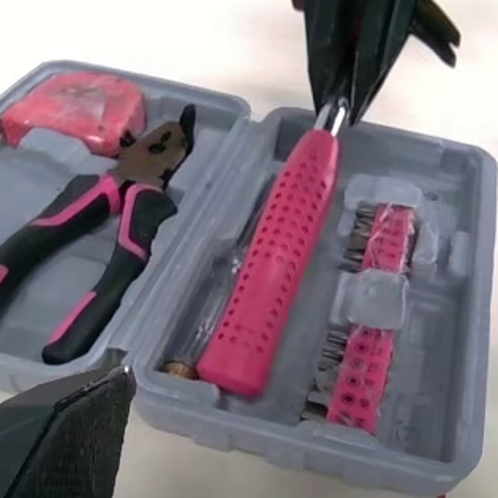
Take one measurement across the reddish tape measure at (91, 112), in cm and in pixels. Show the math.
True span ≈ 6.5 cm
Opposite edges: (12, 103), (146, 119)
Apparent span = √((146 − 12)² + (119 − 103)²) = 135 px
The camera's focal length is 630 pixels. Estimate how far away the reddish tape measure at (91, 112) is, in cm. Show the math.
Distance = focal length × true span ÷ apparent span = 630 × 6.5 ÷ 135 = 30.3 cm
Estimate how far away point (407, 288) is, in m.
0.249
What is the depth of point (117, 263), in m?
0.241
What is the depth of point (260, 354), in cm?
20.9
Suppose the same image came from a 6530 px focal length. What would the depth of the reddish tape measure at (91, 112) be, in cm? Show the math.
Distance = focal length × true span ÷ apparent span = 6530 × 6.5 ÷ 135 = 314.4 cm
